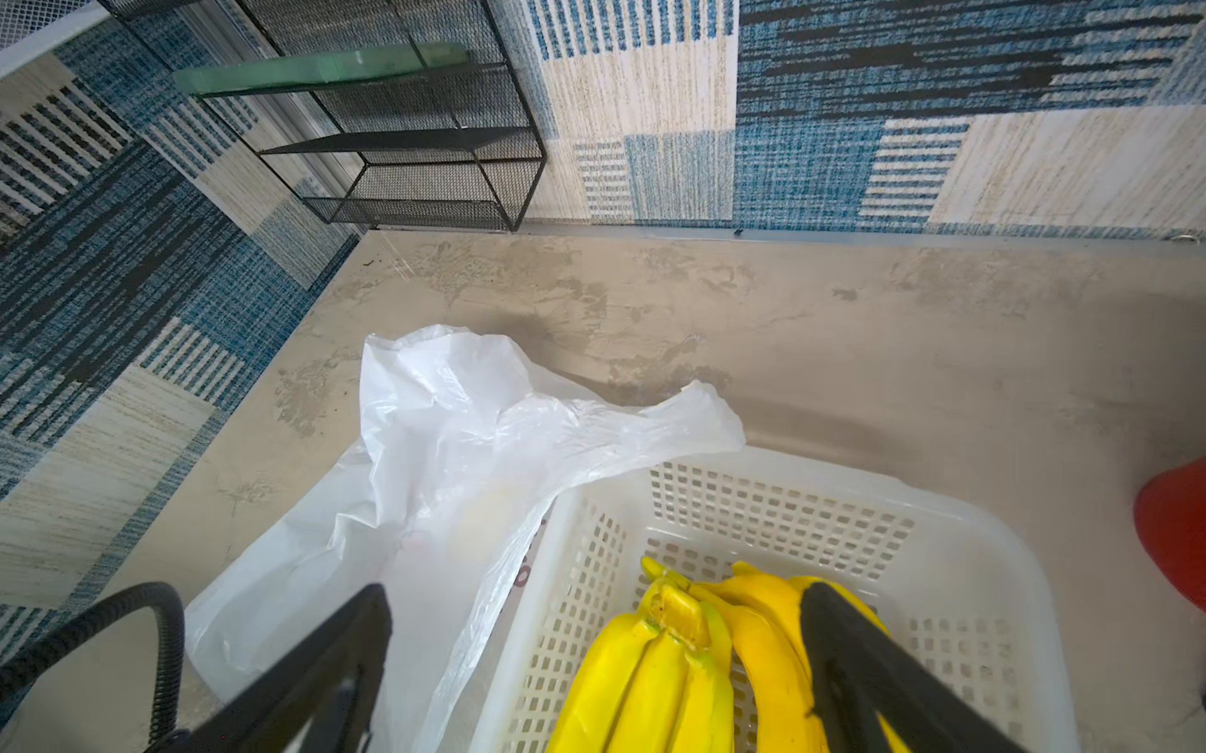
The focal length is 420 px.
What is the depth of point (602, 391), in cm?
46.0
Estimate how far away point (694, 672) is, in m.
0.248
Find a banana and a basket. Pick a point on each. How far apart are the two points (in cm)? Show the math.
Banana: pixel (617, 649), depth: about 26.8 cm
Basket: pixel (931, 560), depth: about 26.3 cm
Difference across the image: about 20.3 cm
Depth difference = 26.8 - 26.3 = 0.5 cm
Distance = sqrt(difference across the image^2 + depth difference^2) = sqrt(20.3^2 + 0.5^2) = 20.3 cm
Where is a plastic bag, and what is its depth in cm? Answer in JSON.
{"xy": [483, 435], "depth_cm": 37.7}
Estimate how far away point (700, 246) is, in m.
0.530
